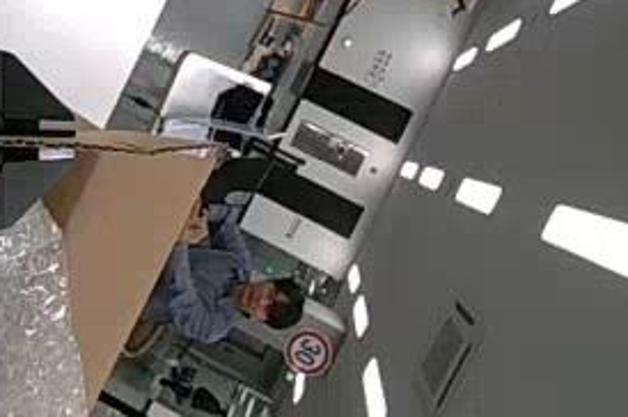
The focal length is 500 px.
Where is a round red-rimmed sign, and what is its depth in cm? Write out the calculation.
Pixel: (308, 344)
Opposite edges: (285, 352), (331, 352)
Apparent span = 331 - 285 = 46 px
Actual span ~ 44.1 cm
Depth = focal length * actual span / apparent span = 500 * 44.1 / 46 = 479.3 cm
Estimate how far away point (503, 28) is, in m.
7.758
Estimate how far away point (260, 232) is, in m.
10.884
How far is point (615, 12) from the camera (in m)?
4.175
